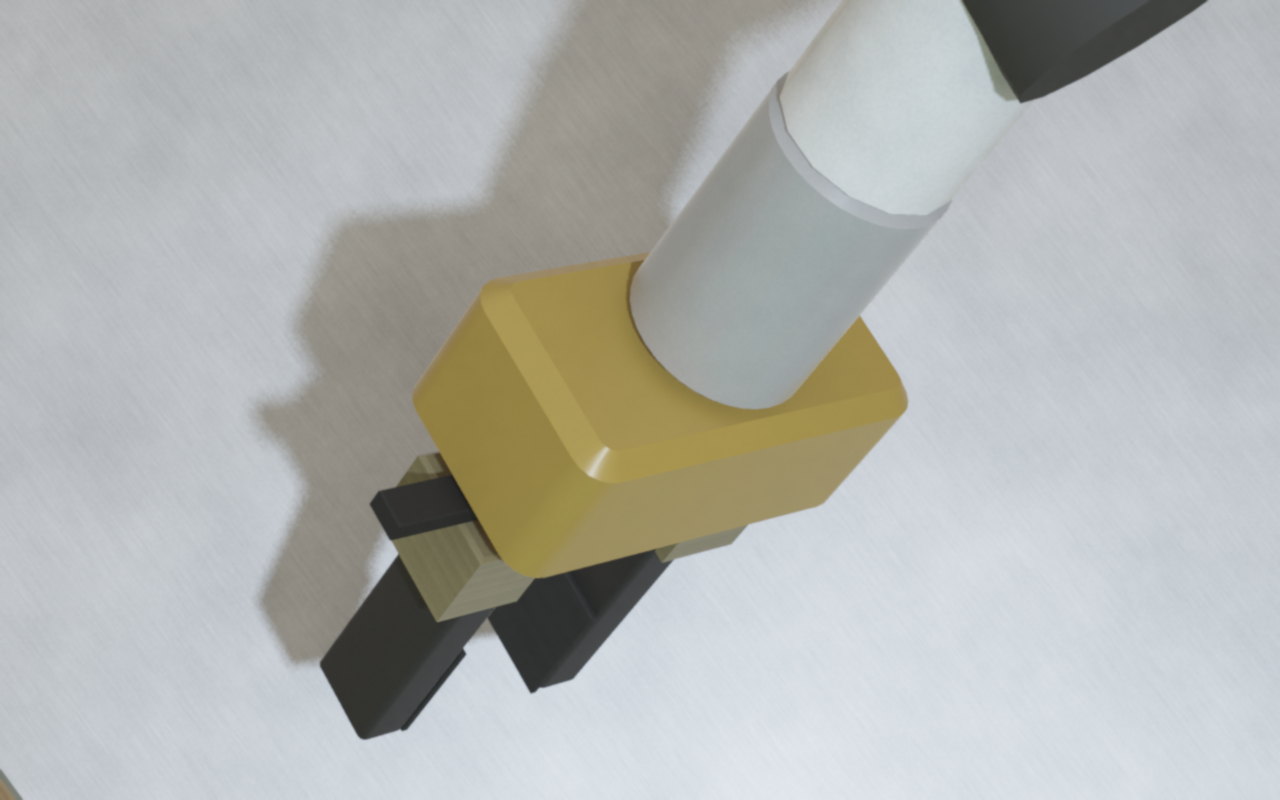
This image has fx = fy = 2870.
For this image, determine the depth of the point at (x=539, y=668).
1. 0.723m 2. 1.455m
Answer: 1
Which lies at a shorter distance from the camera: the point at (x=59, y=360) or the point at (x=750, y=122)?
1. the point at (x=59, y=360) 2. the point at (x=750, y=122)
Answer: 2
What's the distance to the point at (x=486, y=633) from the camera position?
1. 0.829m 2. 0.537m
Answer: 1
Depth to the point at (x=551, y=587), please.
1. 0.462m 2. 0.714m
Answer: 2
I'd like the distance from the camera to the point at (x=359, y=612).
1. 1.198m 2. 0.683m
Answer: 2
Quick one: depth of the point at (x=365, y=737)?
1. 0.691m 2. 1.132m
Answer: 1
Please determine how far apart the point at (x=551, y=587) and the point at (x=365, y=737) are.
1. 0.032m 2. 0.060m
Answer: 2
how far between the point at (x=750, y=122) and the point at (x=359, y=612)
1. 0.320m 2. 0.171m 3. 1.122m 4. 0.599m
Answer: 2
